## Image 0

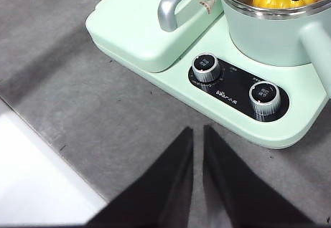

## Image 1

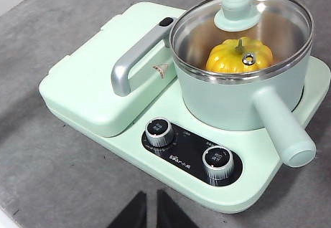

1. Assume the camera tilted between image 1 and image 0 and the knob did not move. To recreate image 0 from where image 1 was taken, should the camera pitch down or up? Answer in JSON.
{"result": "down"}
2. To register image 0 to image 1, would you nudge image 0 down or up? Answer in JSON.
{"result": "down"}
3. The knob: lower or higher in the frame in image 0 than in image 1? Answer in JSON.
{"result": "higher"}
